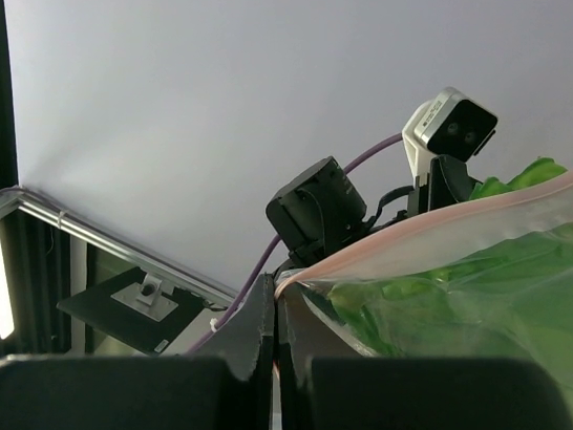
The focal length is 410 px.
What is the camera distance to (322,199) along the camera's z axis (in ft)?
1.01

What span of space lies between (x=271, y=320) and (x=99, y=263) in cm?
292.4

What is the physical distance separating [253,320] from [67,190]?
32.78 inches

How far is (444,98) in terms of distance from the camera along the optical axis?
297mm

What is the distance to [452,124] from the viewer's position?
287mm

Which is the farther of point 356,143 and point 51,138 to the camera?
point 51,138

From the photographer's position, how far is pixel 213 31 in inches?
21.98

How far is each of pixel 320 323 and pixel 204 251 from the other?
70.9 centimetres

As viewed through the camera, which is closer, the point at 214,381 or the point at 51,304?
the point at 214,381

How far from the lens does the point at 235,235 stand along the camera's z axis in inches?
29.07

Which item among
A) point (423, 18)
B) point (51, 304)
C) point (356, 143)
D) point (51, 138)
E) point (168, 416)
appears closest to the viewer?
point (168, 416)

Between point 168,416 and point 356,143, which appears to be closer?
point 168,416

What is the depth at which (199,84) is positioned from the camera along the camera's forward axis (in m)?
0.60

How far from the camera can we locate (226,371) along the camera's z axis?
3.9cm

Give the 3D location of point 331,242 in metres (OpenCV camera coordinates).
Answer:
(0.033, 0.021, 0.310)

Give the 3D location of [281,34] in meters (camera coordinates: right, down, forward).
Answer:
(-0.006, -0.232, 0.534)

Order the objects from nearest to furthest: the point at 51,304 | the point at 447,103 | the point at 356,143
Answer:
the point at 447,103 → the point at 356,143 → the point at 51,304

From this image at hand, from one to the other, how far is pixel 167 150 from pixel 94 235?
0.933ft

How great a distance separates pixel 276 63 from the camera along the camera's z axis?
1.822 feet

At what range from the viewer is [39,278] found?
2.41 metres

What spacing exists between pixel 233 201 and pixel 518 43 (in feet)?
1.49

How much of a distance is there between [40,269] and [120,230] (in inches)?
76.49

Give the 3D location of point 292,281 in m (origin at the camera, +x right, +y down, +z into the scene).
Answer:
(0.002, 0.022, 0.133)
